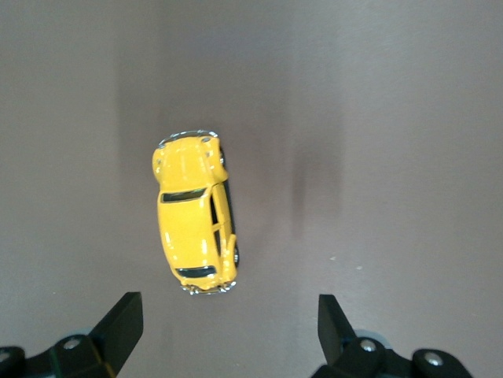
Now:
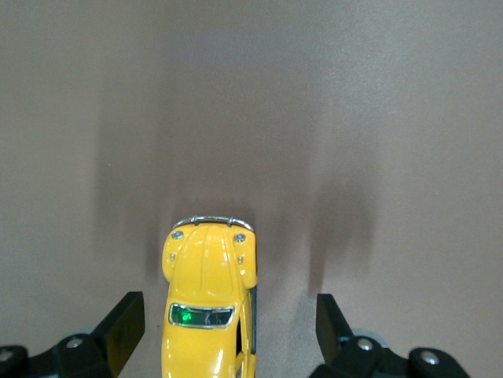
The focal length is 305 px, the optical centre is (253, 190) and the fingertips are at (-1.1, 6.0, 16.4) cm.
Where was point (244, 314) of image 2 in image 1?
[216, 195]
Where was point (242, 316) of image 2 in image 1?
[214, 195]
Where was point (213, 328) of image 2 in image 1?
[191, 200]
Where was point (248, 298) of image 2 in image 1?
[221, 188]
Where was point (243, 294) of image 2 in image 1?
[213, 179]
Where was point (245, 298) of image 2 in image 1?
[216, 184]
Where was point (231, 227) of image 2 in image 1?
[200, 136]
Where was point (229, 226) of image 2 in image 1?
[199, 136]
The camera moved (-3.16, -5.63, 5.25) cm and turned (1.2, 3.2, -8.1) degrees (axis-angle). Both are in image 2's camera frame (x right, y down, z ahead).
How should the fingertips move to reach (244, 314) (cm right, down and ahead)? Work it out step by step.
Match in image 1: (216, 195)
Lens distortion: small
With the camera's turn undone = (216, 195) rotated by (-1.2, -3.2, 8.1) degrees = (198, 195)
Parallax in y = 195 - 314 = -119 px
Pixels from centre = 195 - 190 = 5 px
Depth = (focal length * move down - pixels from centre * move ahead) / parallax = (305 * (-5.63) - 5 * 5.25) / (-119) = (-1717.15 - 26.25) / (-119) = -1743.4 / (-119) = 14.7 cm
Right of the camera = (x - centre x) * depth / focal length = (244 - 253) * 14.7 / 305 = -0.4 cm
Down from the camera = (y - centre y) * depth / focal length = (314 - 190) * 14.7 / 305 = 6.0 cm
Offset = (right, down, depth) - fingertips = (-0.4, 6.0, 14.7) - (-1.1, 6.0, 16.4) = (0.7, 0.0, -1.7) cm
Between the fingers? yes
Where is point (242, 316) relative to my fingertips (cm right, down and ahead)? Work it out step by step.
Match in image 1: (214, 195)
Lens distortion: small
With the camera's turn undone = (214, 195) rotated by (-1.2, -3.2, 8.1) degrees = (196, 195)
Parallax in y = 195 - 316 = -121 px
Pixels from centre = 195 - 190 = 5 px
Depth = (focal length * move down - pixels from centre * move ahead) / parallax = (305 * (-5.63) - 5 * 5.25) / (-121) = (-1717.15 - 26.25) / (-121) = -1743.4 / (-121) = 14.4 cm
Right of the camera = (x - centre x) * depth / focal length = (242 - 253) * 14.4 / 305 = -0.5 cm
Down from the camera = (y - centre y) * depth / focal length = (316 - 190) * 14.4 / 305 = 5.9 cm
Offset = (right, down, depth) - fingertips = (-0.5, 5.9, 14.4) - (-1.1, 6.0, 16.4) = (0.6, -0.1, -2.0) cm
Between the fingers? yes
